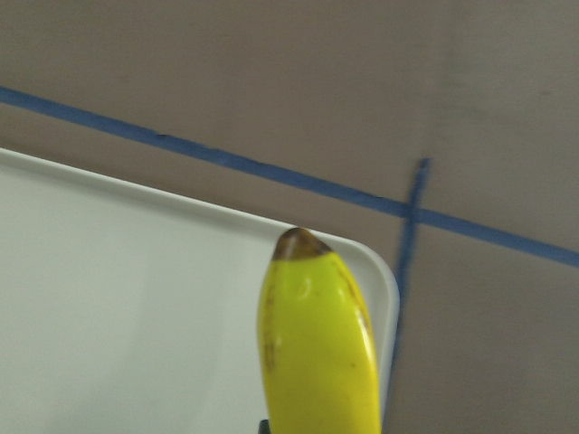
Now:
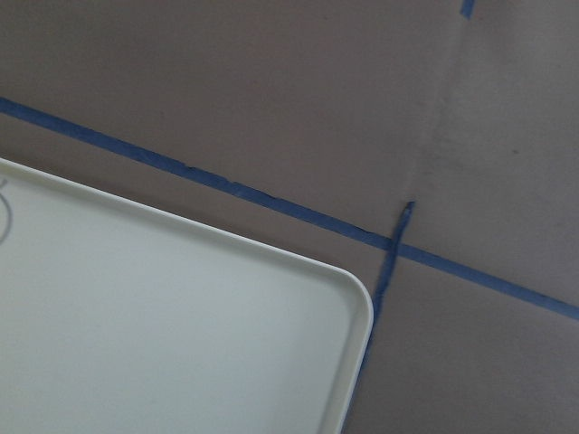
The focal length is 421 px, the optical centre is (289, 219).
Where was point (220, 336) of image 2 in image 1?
[126, 312]
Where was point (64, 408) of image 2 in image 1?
out of view
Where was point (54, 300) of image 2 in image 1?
out of view
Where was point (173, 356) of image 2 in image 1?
[73, 335]
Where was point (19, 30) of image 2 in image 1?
out of view
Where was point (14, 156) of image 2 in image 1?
out of view
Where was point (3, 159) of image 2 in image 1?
out of view
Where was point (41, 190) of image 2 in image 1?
out of view
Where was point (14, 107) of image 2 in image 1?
out of view
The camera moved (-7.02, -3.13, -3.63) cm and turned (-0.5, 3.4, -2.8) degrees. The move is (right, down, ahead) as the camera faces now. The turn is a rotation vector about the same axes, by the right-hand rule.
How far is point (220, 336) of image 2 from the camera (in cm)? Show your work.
Match in image 1: (126, 312)
Lens distortion: small
Without the rotation = (126, 312) rotated by (0.5, -3.4, 2.8) degrees = (92, 302)
Disparity in x = 92 - 220 = -128 px
Pixels from centre = 92 - 289 = -197 px
Depth = (focal length * move right - pixels from centre * move ahead) / disparity = (421 * (-7.02) - (-197) * (-3.63)) / (-128) = (-2955.42 - 715.11) / (-128) = -3670.53 / (-128) = 28.7 cm
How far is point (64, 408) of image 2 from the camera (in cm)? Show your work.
Match in image 1: out of view, so can't triangulate
Depth: about 26.6 cm
